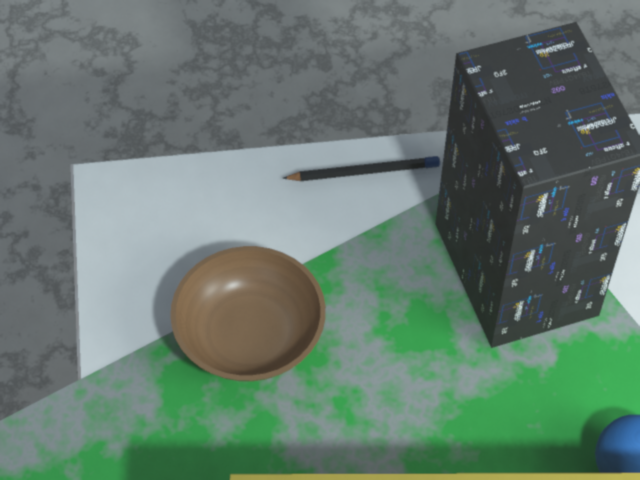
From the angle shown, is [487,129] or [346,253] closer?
[487,129]

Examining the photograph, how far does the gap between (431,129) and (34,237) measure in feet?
1.523

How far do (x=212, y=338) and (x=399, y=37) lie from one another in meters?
1.030

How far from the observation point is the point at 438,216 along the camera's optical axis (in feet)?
3.031

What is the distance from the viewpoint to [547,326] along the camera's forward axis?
2.924 feet

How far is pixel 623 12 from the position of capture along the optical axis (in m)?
1.886

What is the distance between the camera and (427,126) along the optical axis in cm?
179.1

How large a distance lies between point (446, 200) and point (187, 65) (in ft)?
3.232

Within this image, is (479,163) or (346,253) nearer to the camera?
(479,163)

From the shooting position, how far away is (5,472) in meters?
0.848

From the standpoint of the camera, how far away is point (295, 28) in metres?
1.869

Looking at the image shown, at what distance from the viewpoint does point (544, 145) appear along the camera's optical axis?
2.525 feet

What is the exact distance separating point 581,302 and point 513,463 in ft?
0.329

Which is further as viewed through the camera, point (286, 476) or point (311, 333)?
point (311, 333)

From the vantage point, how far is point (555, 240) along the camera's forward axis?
0.810m

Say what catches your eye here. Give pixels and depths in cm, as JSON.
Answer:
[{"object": "bowl", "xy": [248, 313], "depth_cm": 89.8}]

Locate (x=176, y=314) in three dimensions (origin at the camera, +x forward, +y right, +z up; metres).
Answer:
(0.875, -0.080, -0.042)

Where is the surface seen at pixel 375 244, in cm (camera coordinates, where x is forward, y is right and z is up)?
(92.9, 3.3, -0.3)
